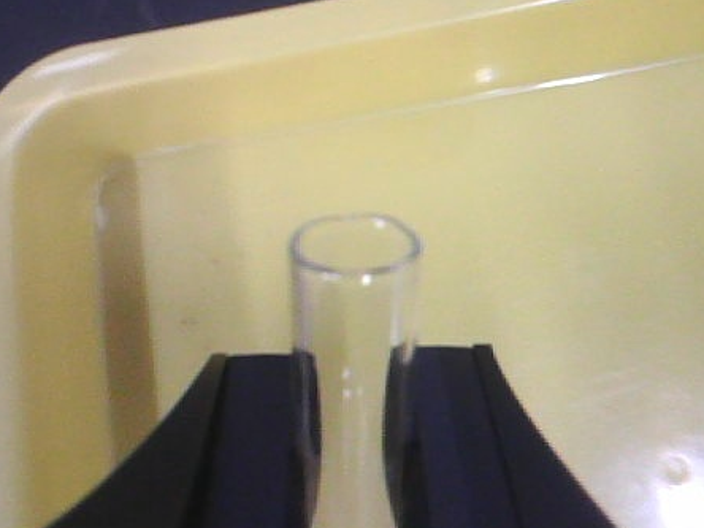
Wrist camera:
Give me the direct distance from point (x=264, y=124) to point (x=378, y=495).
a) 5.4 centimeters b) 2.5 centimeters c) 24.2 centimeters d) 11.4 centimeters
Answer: d
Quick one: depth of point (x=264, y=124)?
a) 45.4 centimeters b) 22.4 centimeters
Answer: b
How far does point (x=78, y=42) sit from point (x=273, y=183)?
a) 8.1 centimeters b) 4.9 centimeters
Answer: a
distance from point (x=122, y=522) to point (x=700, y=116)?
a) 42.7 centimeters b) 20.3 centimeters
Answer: b
